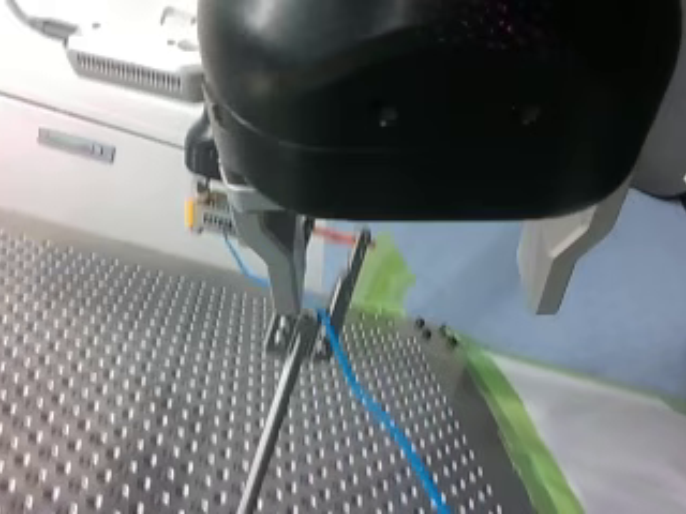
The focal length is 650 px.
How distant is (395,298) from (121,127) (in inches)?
23.59

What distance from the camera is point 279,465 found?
391 millimetres

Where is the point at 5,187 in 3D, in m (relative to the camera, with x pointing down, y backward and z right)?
(-0.111, -1.073, -0.542)

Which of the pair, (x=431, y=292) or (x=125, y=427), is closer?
(x=125, y=427)

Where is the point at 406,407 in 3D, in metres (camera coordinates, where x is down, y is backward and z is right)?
(0.121, -0.516, 0.051)

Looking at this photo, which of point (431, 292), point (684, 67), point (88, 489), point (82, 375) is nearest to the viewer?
point (88, 489)

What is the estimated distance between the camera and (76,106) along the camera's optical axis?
1070 mm

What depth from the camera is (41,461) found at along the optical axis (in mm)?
333

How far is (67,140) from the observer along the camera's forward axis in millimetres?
1066

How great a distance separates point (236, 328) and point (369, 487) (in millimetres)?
208

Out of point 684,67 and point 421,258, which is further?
point 684,67

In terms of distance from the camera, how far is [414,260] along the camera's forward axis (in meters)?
0.996

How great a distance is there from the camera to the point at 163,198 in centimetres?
110.4

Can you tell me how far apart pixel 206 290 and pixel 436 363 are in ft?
0.755

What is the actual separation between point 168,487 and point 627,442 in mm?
460

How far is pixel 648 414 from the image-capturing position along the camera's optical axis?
710mm

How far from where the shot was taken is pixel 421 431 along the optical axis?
1.600 feet

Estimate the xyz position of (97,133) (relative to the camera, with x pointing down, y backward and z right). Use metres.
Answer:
(-0.198, -1.070, -0.394)

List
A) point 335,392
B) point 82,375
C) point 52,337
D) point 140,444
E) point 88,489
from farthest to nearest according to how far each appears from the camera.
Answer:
point 335,392 > point 52,337 > point 82,375 > point 140,444 > point 88,489

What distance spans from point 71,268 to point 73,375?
0.178 m

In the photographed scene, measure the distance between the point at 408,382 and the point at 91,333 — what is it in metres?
0.261

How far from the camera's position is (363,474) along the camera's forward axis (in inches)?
16.31
